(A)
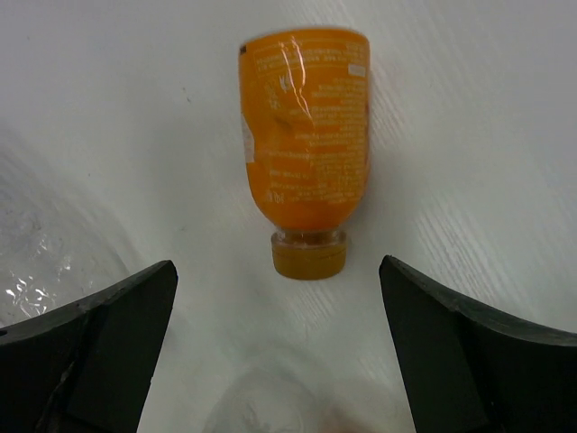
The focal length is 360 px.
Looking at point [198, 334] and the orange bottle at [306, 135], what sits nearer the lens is the orange bottle at [306, 135].
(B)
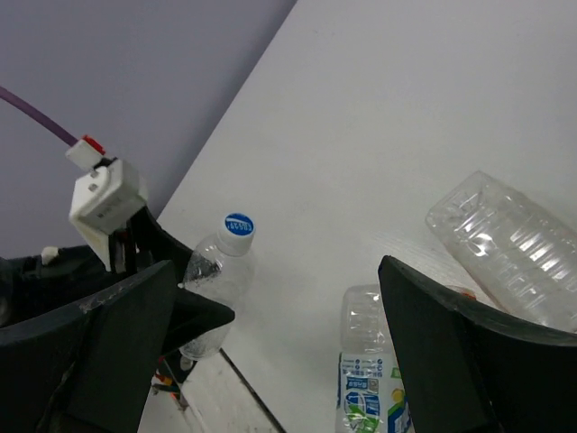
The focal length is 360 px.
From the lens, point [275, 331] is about 0.48 meters away.
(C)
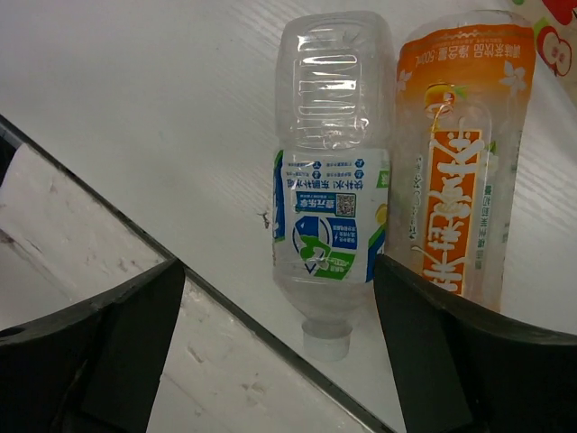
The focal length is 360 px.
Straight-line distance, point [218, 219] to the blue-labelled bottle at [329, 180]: 0.12 meters.
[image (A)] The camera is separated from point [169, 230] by 0.24 meters.
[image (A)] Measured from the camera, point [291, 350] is 0.23 meters away.
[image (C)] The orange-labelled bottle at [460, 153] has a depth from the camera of 0.17 meters.
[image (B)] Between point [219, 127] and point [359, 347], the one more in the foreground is point [359, 347].
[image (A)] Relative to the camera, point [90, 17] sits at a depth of 0.23 meters.
